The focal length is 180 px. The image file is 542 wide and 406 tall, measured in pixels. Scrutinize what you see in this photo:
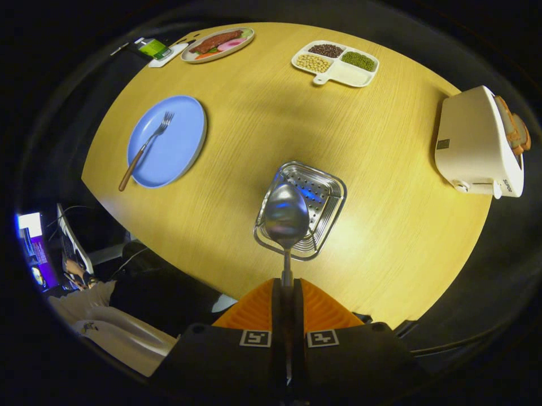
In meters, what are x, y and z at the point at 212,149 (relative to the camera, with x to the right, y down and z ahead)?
(-0.102, -0.104, 0.294)

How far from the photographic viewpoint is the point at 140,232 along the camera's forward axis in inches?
13.21

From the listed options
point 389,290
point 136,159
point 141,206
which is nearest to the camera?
point 389,290

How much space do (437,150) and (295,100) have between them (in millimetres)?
258

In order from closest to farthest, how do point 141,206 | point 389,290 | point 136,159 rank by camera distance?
point 389,290
point 136,159
point 141,206

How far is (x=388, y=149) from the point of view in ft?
0.79

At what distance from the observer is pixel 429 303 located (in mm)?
221

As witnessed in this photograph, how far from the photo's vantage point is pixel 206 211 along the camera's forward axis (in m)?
0.30

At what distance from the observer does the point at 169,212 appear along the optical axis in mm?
316

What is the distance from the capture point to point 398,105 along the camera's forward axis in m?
0.23

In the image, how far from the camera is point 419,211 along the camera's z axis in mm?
231

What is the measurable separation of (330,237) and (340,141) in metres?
0.17

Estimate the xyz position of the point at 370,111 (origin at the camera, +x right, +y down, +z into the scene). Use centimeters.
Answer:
(16.1, -18.2, 24.4)

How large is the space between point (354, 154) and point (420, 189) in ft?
0.43

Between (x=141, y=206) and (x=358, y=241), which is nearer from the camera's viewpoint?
(x=358, y=241)

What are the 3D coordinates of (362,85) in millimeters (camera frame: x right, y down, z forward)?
(152, -241, 232)

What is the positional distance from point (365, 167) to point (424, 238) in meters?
0.18

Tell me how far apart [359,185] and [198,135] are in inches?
11.21

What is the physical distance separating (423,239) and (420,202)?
7.4 centimetres

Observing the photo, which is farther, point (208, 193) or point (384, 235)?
point (208, 193)

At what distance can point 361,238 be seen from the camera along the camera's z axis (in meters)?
0.25

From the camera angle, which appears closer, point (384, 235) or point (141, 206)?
point (384, 235)

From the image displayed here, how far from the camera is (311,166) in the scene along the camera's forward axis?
264 millimetres
